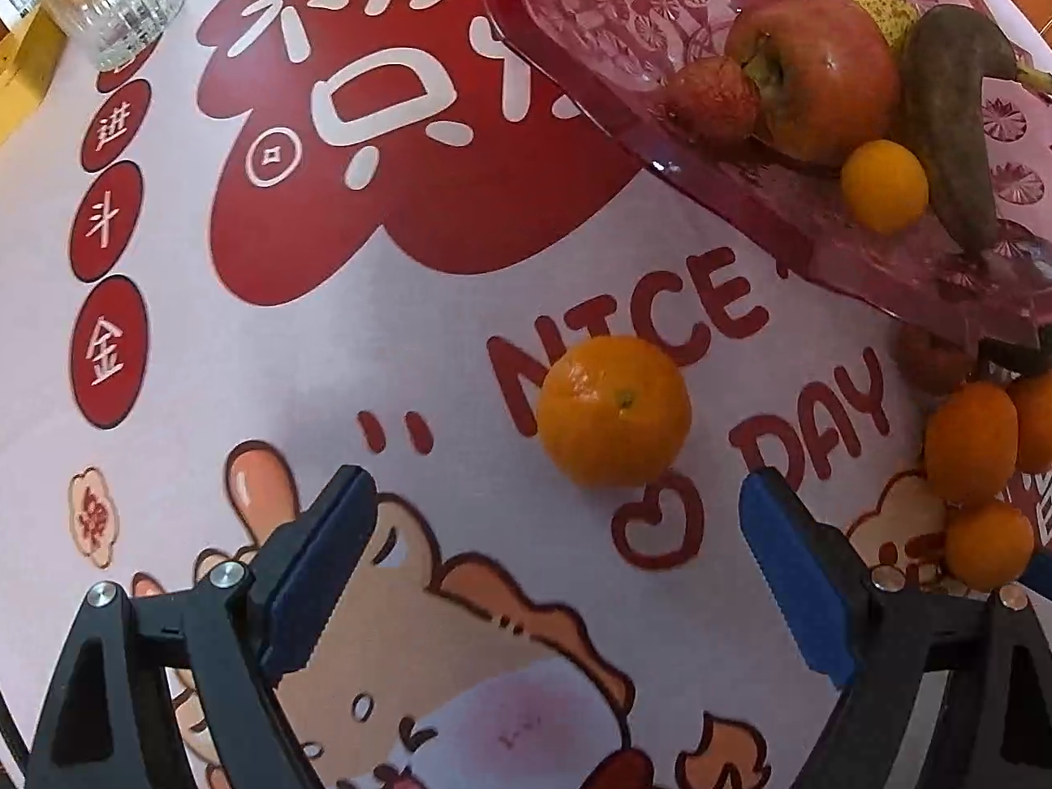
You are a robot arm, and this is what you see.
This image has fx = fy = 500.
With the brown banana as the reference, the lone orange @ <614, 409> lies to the left in the picture.
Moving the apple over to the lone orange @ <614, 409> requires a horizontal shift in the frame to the left.
